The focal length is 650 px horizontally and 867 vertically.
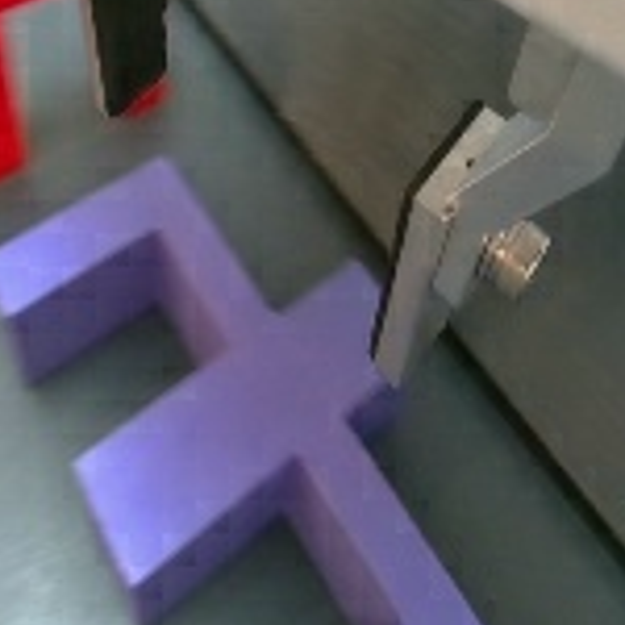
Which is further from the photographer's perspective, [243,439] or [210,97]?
[210,97]

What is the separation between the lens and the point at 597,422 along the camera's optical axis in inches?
8.38

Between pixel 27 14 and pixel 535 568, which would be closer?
pixel 535 568

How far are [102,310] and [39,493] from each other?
0.160ft

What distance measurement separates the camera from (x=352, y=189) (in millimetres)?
255

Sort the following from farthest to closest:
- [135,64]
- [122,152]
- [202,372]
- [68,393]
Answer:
[122,152]
[68,393]
[202,372]
[135,64]

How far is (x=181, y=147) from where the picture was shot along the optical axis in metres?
0.266

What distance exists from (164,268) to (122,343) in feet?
0.084

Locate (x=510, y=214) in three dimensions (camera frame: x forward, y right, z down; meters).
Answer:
(0.106, 0.030, -0.011)

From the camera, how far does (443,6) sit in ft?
0.796

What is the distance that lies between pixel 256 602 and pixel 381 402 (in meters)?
0.059

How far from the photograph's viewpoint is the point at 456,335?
239 mm

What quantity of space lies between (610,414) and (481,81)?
0.092 m

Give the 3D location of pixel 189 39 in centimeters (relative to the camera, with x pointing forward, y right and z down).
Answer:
(29.9, -5.7, -9.5)

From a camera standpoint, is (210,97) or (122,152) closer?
(122,152)

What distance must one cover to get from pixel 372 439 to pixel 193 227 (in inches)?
3.10

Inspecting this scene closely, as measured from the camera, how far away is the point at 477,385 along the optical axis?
23.6cm

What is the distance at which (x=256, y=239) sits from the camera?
250mm

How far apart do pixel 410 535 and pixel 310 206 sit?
0.120 meters

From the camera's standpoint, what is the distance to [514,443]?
0.746 ft

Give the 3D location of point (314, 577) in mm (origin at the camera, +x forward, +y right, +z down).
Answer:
(193, 0, 59)

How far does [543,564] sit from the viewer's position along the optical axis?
209 mm

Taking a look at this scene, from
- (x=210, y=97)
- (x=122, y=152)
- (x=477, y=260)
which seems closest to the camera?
(x=477, y=260)
